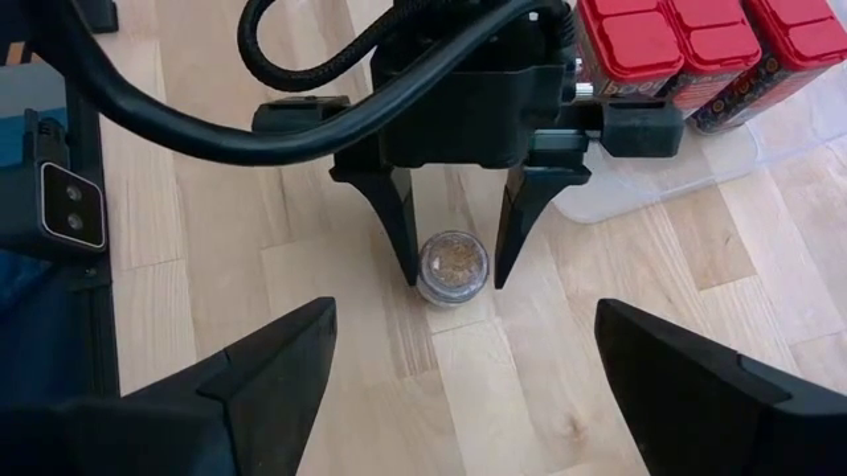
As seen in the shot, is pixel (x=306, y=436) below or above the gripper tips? below
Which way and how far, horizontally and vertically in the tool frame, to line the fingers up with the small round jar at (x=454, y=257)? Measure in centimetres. right: 0.6 cm, down: 3.9 cm
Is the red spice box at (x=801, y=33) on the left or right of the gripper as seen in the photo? right
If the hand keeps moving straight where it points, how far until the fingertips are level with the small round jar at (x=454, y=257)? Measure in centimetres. 12.6 cm
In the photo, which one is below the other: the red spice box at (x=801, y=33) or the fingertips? the fingertips
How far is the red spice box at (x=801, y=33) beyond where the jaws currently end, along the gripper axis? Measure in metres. 0.176 m
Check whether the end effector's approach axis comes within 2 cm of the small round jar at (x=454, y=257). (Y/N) N
